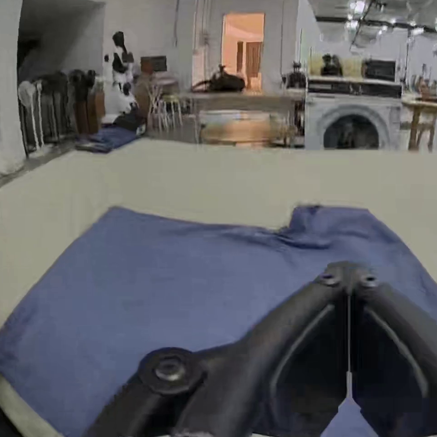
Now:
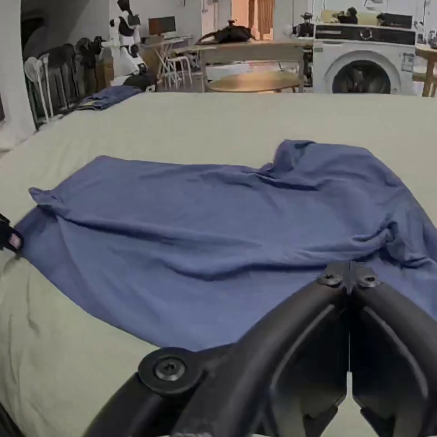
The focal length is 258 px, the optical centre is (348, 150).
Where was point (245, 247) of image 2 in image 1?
[274, 301]
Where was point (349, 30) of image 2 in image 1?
[339, 84]
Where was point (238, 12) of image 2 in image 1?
[227, 55]
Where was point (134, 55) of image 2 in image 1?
[126, 93]
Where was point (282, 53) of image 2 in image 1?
[274, 104]
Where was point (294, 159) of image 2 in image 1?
[307, 222]
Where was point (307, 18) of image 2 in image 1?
[296, 67]
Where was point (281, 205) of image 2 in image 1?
[299, 263]
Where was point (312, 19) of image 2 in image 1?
[301, 69]
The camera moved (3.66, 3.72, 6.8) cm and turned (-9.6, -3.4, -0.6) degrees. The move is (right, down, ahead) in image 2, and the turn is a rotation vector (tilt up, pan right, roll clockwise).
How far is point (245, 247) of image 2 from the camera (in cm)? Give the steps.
Same point in image 1: (274, 301)
Lens distortion: too large to triangulate
Depth by eye ≈ 27.1 cm
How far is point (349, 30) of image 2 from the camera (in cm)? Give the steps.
Same point in image 1: (339, 84)
Lens distortion: too large to triangulate
Depth by eye ≈ 133.5 cm
